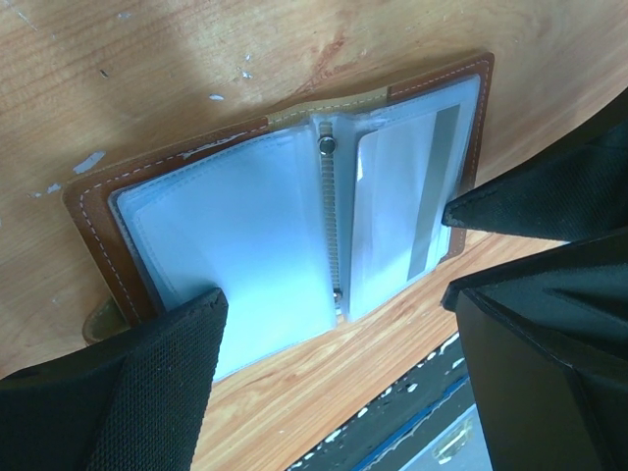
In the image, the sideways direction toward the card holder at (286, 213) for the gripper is left.
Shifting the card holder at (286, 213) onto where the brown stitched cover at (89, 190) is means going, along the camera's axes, 48 millimeters to the left, 4 millimeters up and 32 millimeters back.
